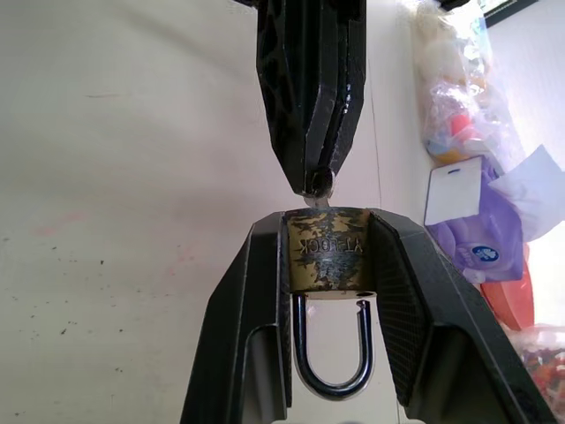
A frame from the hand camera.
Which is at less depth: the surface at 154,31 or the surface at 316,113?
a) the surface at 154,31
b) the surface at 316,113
b
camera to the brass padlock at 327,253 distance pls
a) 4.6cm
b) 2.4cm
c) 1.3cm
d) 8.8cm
d
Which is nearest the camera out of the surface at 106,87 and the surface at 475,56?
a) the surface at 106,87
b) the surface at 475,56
a
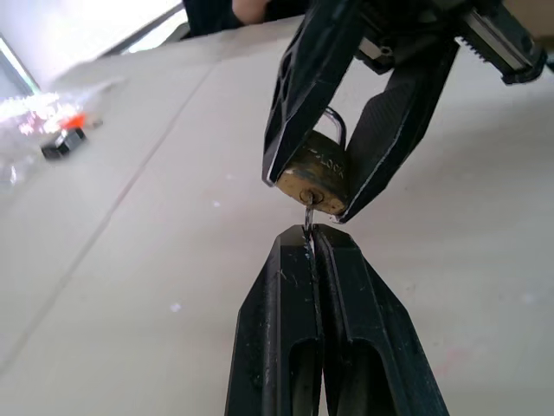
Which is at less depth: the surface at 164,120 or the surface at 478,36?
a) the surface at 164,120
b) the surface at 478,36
b
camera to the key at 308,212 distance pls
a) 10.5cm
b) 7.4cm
a
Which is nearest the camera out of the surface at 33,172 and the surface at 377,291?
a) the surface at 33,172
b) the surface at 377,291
b
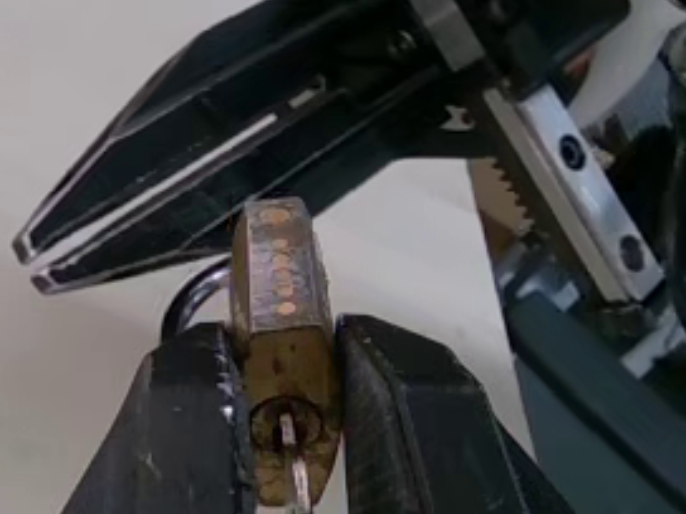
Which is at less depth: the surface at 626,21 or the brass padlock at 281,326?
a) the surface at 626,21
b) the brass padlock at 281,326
b
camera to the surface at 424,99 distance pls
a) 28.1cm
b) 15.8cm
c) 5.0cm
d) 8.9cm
b
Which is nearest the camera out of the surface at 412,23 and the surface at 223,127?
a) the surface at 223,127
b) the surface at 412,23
a
